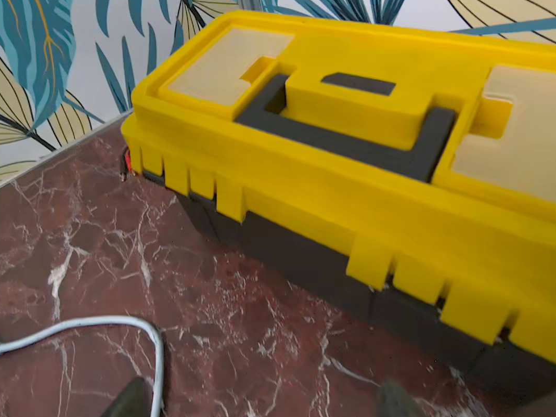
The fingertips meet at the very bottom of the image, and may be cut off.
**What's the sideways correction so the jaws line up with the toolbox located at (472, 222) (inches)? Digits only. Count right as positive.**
+3.7

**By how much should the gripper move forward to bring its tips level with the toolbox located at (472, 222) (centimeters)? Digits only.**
7.5

